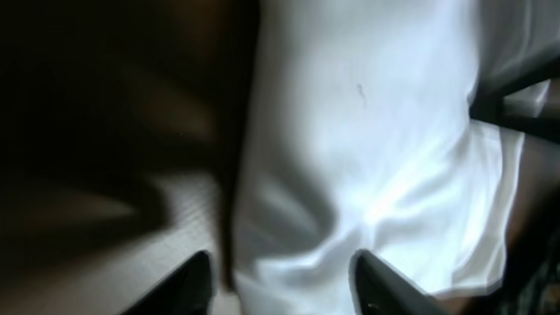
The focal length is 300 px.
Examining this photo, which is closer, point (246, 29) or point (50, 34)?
point (50, 34)

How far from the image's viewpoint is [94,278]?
9.7cm

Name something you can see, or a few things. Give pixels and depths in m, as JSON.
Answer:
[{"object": "white cloth", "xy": [373, 132], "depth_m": 0.144}]

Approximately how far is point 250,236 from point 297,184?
0.03 m

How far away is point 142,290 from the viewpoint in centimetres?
10.8

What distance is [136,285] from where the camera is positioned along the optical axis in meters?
0.11

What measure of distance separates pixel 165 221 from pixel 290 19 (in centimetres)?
8.7

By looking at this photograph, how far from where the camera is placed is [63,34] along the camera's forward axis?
0.258 feet

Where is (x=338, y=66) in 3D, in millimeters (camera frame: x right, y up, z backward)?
(24, 38, -123)

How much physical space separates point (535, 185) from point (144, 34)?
1.374 ft

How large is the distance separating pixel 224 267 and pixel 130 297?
1.40 inches

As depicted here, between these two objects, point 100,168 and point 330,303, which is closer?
point 100,168

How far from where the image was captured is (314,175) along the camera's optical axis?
0.419 ft

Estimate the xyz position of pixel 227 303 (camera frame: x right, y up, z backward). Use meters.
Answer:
(-0.023, -0.064, -0.130)

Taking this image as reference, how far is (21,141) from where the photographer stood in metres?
0.08

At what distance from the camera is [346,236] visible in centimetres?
15.0

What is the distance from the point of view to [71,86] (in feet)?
0.27

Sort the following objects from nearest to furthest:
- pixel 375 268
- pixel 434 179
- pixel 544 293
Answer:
pixel 375 268 < pixel 434 179 < pixel 544 293
